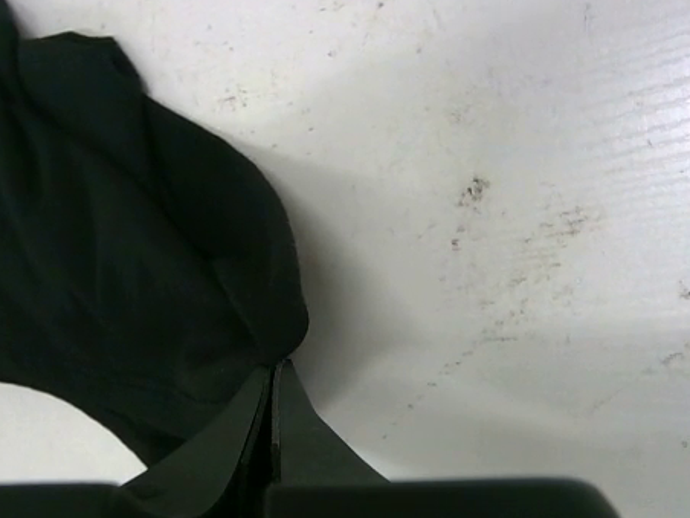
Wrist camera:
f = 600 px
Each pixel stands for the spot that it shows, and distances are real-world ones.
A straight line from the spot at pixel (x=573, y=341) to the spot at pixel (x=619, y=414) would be 1 inch long.
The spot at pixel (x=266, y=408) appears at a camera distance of 4 inches.
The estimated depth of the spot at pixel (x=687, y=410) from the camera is 7 inches.
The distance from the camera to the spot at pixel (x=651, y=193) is 7 inches.
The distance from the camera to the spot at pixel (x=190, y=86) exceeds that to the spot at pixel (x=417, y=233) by 2 inches.
